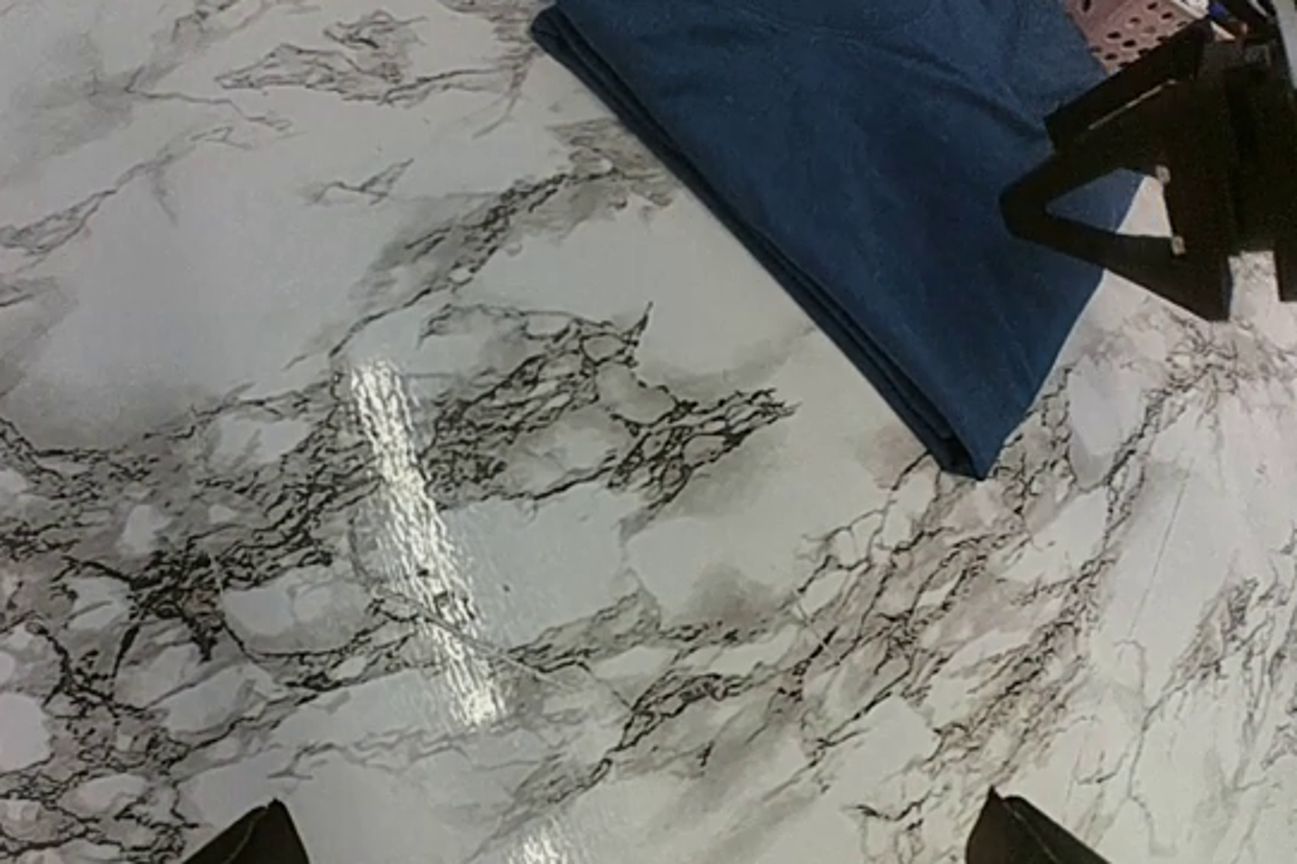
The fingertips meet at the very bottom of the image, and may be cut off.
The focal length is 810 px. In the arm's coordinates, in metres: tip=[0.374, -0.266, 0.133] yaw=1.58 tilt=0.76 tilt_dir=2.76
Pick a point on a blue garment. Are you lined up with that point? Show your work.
Blue garment: pixel (845, 77)
Spot straight below the gripper: (484, 752)
Offset right in the picture ≈ 0.128 m
Offset up in the picture ≈ 0.239 m
Picture right, in the arm's axes = (cos(yaw), sin(yaw)) = (cos(1.58), sin(1.58)) = (-0.009, 1.000)
Picture up, in the arm's axes = (-sin(yaw), cos(yaw)) = (-1.000, -0.009)
Move = offset right × picture right + offset up × picture up = 0.128 × (-0.009, 1.000) + 0.239 × (-1.000, -0.009) = (-0.240, 0.126) m
New position = tip + move = (0.374, -0.266) + (-0.240, 0.126) = (0.134, -0.140) m
Length of the move = √((-0.240)² + 0.126²) = 0.271 m
Lined up (within 0.02 m)? 0.271 ≥ 0.02, so no
